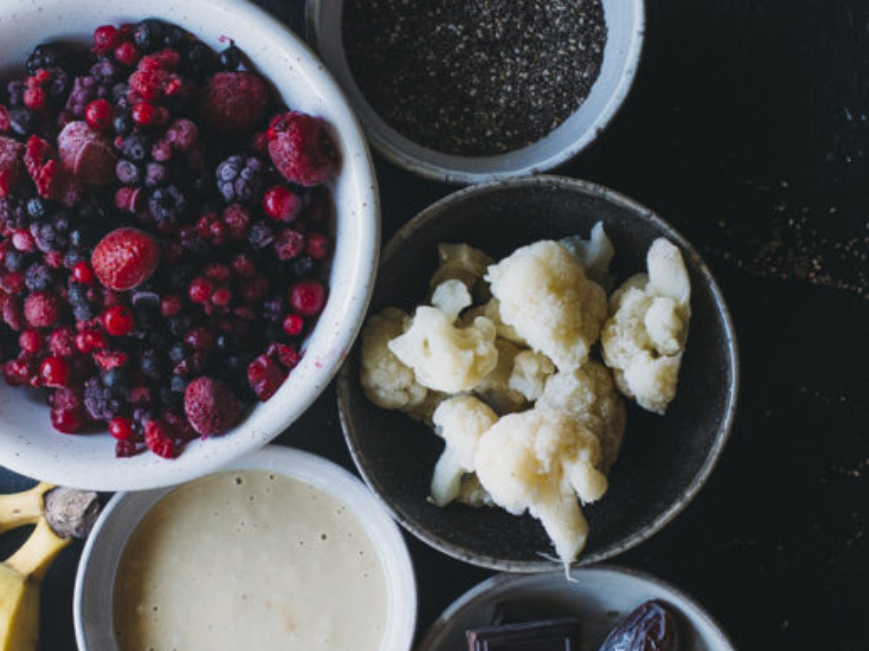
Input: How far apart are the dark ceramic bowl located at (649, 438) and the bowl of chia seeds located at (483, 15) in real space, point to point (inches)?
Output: about 6.0 inches
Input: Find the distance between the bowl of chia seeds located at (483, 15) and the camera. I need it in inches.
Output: about 22.2 inches
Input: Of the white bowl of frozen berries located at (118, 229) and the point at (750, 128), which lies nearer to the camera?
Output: the white bowl of frozen berries located at (118, 229)
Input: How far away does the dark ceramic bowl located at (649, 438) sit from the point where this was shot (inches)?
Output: about 22.0 inches
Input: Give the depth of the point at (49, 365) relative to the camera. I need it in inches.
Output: about 20.1 inches
